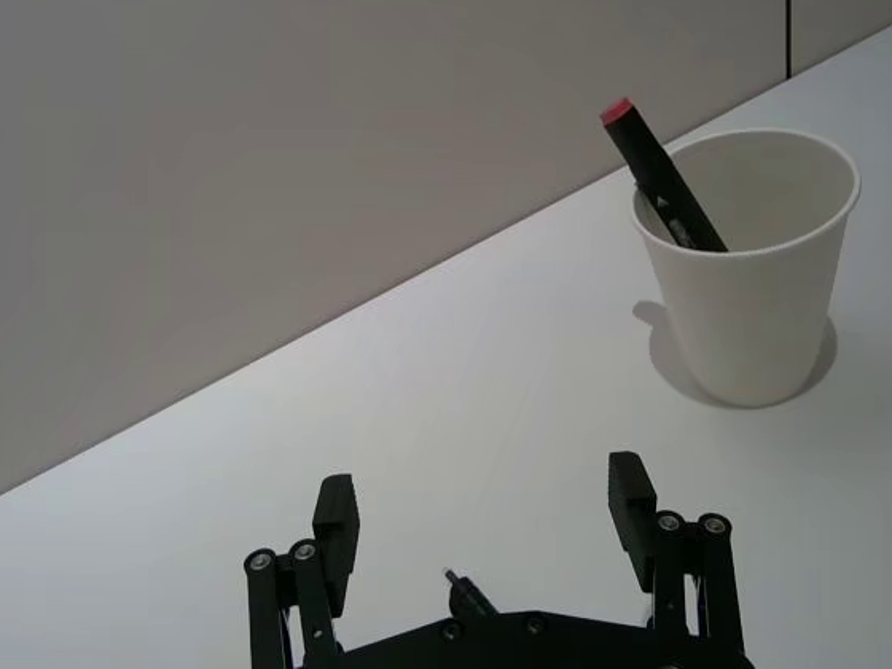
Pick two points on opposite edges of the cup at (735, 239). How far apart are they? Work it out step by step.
Actual size ~ 12.2 cm
Opposite edges: (699, 382), (763, 129)
Size in pixels = sqrt((763 - 699)**2 + (382 - 129)**2) = 261 px
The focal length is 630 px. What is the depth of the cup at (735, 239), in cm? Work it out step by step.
Depth = focal length * actual size / size in pixels = 630 * 12.2 / 261 = 29.4 cm
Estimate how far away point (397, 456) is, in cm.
34.6
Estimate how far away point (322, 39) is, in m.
0.363
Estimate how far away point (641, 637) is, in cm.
12.1
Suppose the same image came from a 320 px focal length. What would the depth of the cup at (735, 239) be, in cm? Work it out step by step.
Depth = focal length * actual size / size in pixels = 320 * 12.2 / 261 = 15.0 cm
